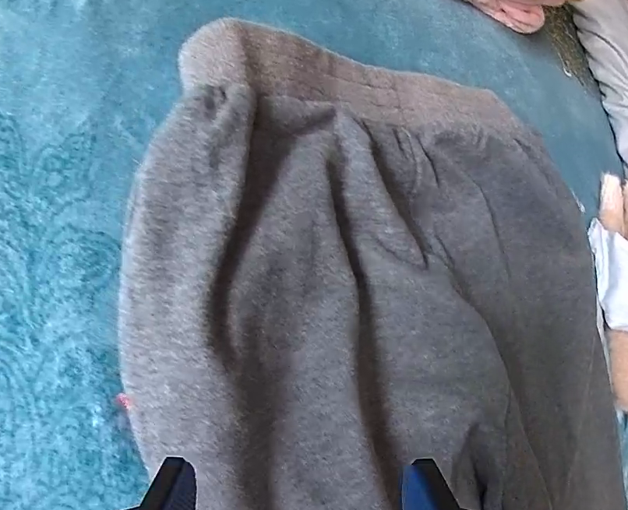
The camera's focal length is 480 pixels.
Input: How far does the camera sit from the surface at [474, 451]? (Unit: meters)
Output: ~0.215 m.
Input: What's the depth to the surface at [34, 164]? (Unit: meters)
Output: ~0.156 m.
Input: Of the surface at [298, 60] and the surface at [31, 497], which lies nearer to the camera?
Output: The surface at [31, 497].
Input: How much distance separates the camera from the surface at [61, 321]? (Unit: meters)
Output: ~0.148 m.
